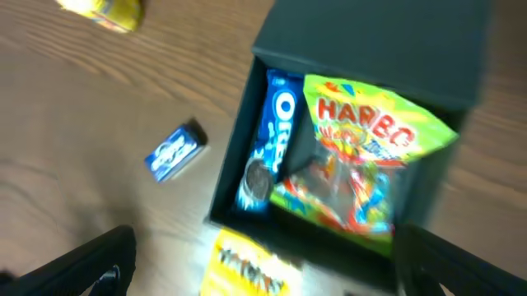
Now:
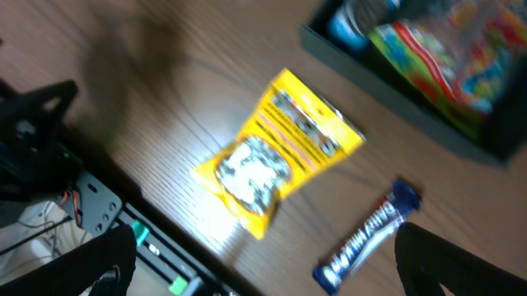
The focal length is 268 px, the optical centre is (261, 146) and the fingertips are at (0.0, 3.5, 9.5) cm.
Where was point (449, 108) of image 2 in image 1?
[358, 236]
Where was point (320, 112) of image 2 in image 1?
[259, 257]
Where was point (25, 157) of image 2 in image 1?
out of view
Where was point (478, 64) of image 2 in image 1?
[362, 195]
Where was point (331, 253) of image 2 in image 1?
out of view
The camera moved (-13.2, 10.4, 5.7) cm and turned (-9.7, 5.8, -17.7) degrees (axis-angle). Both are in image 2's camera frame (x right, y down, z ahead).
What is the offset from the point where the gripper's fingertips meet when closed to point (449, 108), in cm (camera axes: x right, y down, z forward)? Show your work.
In image 1: (358, 236)
Lens distortion: small
Corrected for the turn = (358, 236) rotated by (9.7, -5.8, 17.7) degrees = (302, 206)
Shift in x = 302 − 449 = -147 px
Pixels from centre = 302 − 261 = 41 px
Depth = (focal length × move right − pixels from centre × move ahead) ÷ shift = (268 × (-13.2) − 41 × 5.7) ÷ (-147) = (-3537.6 − 233.7) ÷ (-147) = -3771.3 ÷ (-147) = 25.7 cm
Right of the camera ≈ 18.3 cm
Down from the camera ≈ -3.8 cm
From the fingertips = (right, down, depth) − fingertips = (18.3, -3.8, 25.7) − (0.0, 3.5, 9.5) = (18.3, -7.3, 16.2) cm
Would closing now pinch that exact spot? no
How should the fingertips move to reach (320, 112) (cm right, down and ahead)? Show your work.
In image 1: (259, 257)
Lens distortion: small
Corrected for the turn = (259, 257) rotated by (9.7, -5.8, 17.7) degrees = (207, 199)
Shift in x = 207 − 320 = -113 px
Pixels from centre = 207 − 261 = -54 px
Depth = (focal length × move right − pixels from centre × move ahead) ÷ shift = (268 × (-13.2) − (-54) × 5.7) ÷ (-113) = (-3537.6 − (-307.8)) ÷ (-113) = -3229.8 ÷ (-113) = 28.6 cm
Right of the camera = (x − centre x) × depth ÷ focal length = (320 − 261) × 28.6 ÷ 268 = 6.3 cm
Down from the camera = (y − centre y) × depth ÷ focal length = (112 − 146) × 28.6 ÷ 268 = -3.6 cm
From the fingertips = (right, down, depth) − fingertips = (6.3, -3.6, 28.6) − (0.0, 3.5, 9.5) = (6.3, -7.1, 19.1) cm
Would closing now pinch that exact spot? no
